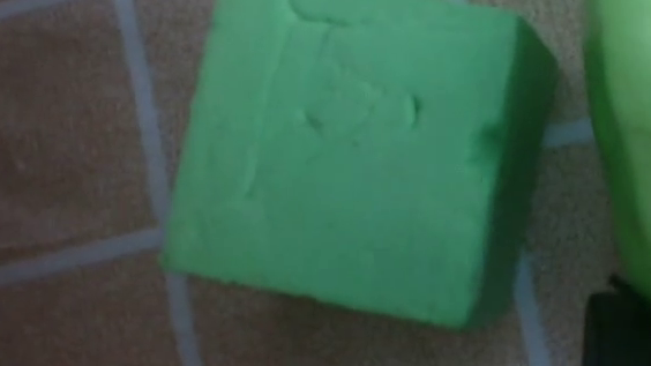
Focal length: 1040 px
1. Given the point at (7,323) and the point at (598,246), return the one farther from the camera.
Looking at the point at (7,323) and the point at (598,246), the one further back is the point at (7,323).
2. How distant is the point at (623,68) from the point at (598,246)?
The direct distance between the point at (598,246) and the point at (623,68) works out to 56 mm.
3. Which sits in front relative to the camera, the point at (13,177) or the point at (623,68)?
Depth-wise, of the point at (13,177) and the point at (623,68), the nearer is the point at (623,68).
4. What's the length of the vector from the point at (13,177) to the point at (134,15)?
The distance separating the point at (13,177) and the point at (134,15) is roughly 30 mm.
